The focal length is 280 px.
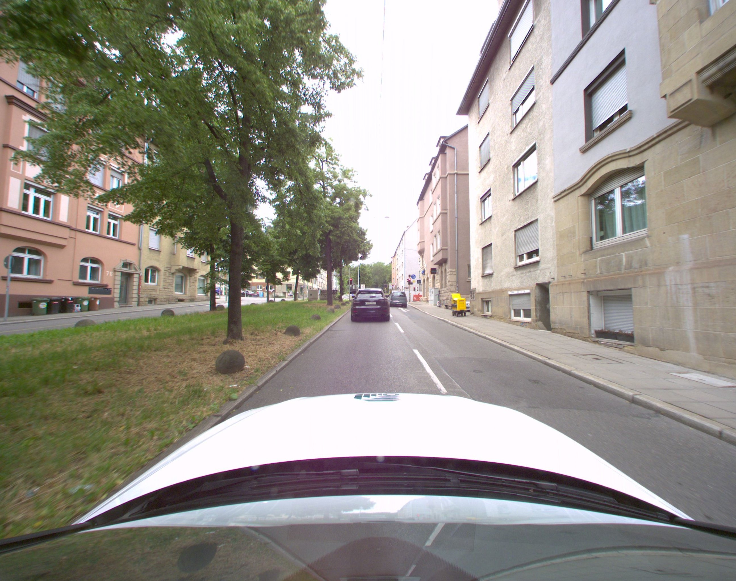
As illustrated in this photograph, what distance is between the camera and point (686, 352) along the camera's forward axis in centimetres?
565

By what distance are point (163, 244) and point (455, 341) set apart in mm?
26735

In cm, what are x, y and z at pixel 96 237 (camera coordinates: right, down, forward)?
(-1841, -337, 1833)

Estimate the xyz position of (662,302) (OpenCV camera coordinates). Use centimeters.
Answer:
(643, 30, 613)

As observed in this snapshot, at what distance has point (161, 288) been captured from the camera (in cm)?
2399

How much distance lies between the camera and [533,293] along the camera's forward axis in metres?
11.1

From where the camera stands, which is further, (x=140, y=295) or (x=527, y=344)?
(x=140, y=295)

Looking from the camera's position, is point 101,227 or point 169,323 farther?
point 101,227

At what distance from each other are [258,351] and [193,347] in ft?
4.45

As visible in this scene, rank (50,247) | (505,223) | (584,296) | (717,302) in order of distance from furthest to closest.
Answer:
(50,247)
(505,223)
(584,296)
(717,302)

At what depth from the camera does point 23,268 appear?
49.5ft

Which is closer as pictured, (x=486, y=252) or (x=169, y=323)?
(x=169, y=323)

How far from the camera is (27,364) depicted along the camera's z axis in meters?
4.12

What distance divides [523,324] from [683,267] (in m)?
6.40

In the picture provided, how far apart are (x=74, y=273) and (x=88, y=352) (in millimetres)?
17932

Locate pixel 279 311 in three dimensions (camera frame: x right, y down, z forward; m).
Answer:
(-4.95, 1.20, 14.60)

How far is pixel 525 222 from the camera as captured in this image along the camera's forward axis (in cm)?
1185

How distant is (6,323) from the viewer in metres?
12.0

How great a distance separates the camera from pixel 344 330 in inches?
421

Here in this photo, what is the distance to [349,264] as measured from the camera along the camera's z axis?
92.4 feet

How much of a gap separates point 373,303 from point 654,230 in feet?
31.7

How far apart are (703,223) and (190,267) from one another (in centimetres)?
3219

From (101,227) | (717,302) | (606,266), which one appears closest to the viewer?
(717,302)
